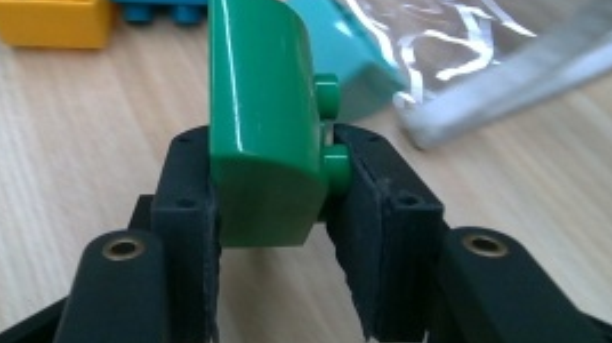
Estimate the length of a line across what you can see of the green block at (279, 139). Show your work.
Real size ≈ 4.3 cm
Edge pixels: (279, 1), (279, 245)
Apparent size = 245 - 1 = 244 px
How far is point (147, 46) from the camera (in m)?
0.16
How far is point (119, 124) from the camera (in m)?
0.14
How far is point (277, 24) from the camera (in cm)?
8.2
